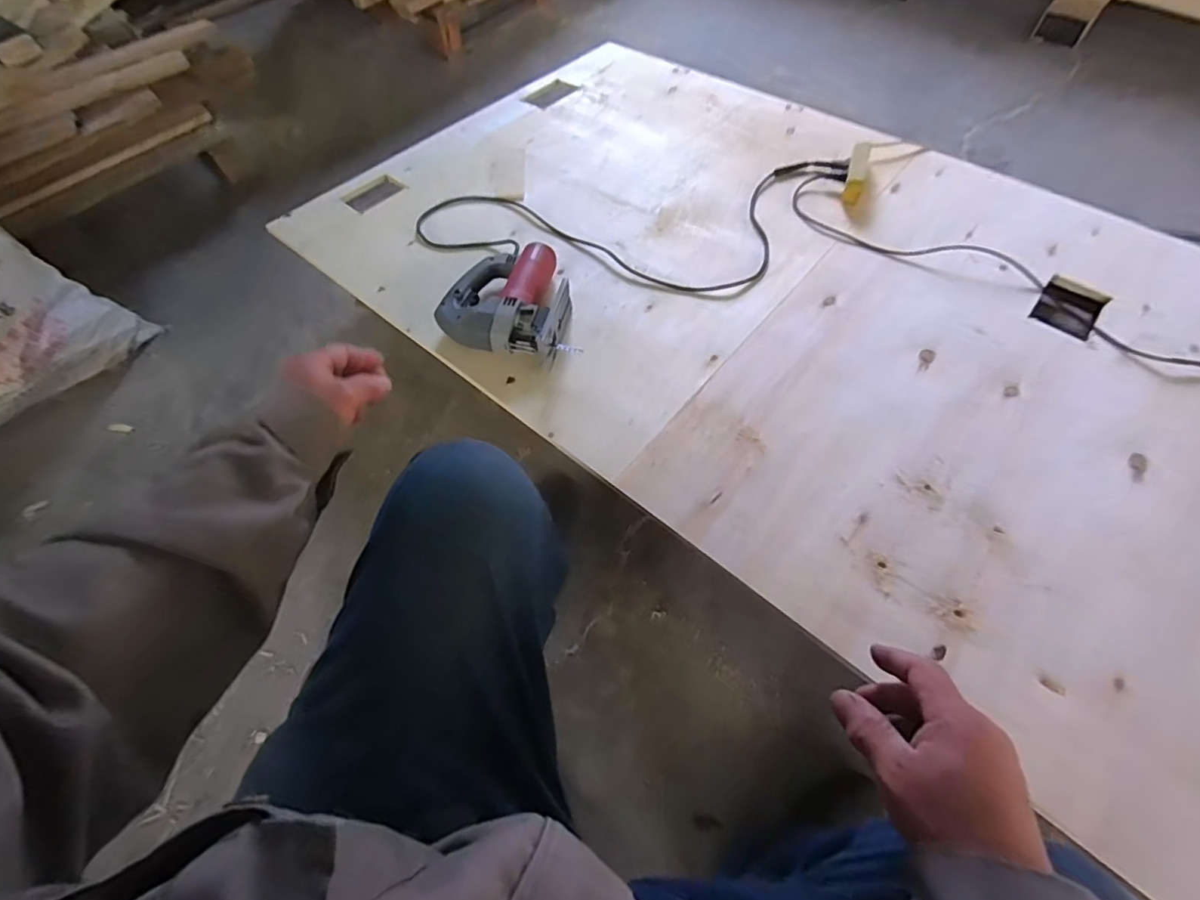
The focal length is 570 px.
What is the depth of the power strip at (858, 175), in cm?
118.5
